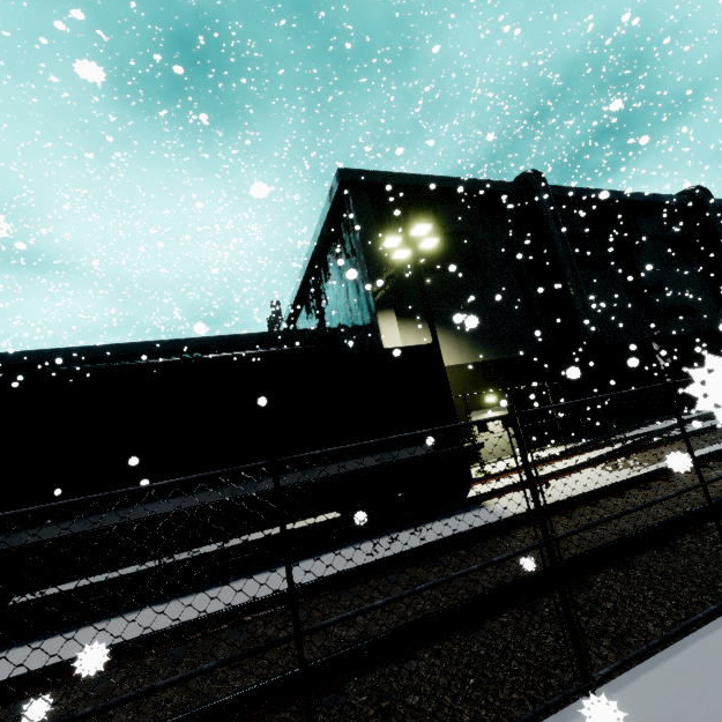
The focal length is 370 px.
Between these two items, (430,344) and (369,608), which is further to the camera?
(430,344)

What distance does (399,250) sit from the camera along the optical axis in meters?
15.9

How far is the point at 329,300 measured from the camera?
86.2 feet

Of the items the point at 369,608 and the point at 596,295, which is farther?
the point at 596,295

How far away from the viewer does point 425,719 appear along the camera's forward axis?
274 centimetres

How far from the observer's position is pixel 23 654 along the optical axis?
526 cm

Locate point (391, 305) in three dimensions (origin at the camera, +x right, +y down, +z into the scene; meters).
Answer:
(1.50, -2.76, 18.24)

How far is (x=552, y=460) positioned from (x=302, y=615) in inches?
438

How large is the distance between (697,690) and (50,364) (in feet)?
92.1

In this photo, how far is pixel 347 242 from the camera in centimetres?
2186

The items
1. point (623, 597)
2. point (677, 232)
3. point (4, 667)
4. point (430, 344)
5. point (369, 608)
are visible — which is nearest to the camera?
point (369, 608)

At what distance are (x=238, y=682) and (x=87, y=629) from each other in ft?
12.6

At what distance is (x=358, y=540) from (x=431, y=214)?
18.8m

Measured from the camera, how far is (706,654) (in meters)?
2.95

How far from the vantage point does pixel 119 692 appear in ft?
12.5

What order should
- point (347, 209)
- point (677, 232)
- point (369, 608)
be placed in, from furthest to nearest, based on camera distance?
1. point (677, 232)
2. point (347, 209)
3. point (369, 608)

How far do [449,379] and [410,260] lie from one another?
22.1 ft

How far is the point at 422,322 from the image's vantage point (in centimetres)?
1917

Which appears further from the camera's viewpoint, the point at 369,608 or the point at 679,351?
the point at 679,351

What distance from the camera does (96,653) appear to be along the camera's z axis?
1190 mm

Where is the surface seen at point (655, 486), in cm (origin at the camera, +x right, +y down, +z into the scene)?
(590, 251, 743)

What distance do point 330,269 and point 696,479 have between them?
21.6 m

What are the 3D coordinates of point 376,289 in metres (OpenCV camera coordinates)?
(0.76, -3.55, 18.20)
